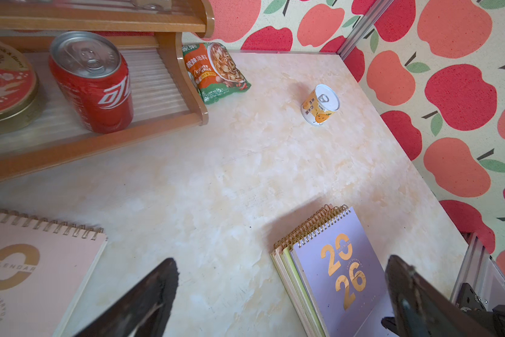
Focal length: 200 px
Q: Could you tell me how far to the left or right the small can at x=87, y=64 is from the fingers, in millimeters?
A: left: 190
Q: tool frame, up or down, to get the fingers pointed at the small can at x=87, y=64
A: up
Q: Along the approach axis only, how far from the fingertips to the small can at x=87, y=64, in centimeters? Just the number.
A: 15.6
